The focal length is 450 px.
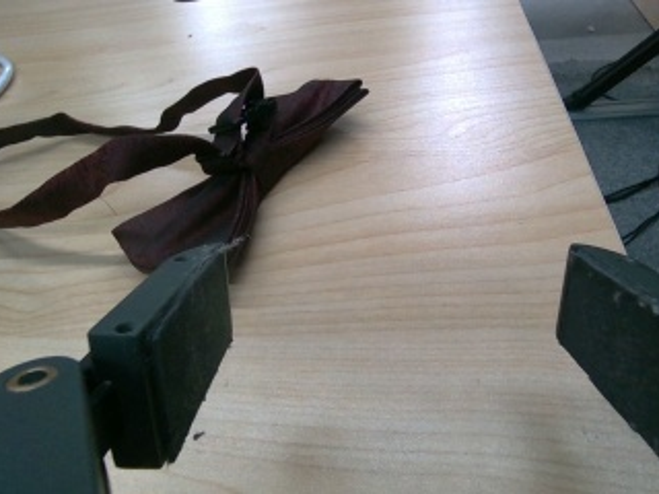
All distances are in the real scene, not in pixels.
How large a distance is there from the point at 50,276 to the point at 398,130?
6.20 inches

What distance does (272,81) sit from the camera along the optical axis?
0.26m

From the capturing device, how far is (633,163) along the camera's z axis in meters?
1.05

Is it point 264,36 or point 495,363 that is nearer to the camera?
point 495,363

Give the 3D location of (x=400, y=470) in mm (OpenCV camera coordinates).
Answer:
(18, 56, 111)

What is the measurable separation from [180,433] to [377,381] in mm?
65

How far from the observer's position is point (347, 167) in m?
0.19

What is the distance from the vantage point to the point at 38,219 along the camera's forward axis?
19.5 centimetres

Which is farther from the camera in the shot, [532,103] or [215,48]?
[215,48]

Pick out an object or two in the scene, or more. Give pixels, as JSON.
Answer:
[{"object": "bow tie", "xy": [233, 175]}]

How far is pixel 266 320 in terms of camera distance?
0.15m

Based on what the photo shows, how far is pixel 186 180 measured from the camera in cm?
20.9

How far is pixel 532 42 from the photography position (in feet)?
0.78

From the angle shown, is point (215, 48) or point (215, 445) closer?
point (215, 445)

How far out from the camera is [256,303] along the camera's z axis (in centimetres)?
15.4

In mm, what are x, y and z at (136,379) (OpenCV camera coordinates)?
(-28, 19, 67)

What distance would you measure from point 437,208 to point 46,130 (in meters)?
0.22

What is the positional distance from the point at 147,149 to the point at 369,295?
4.04 inches
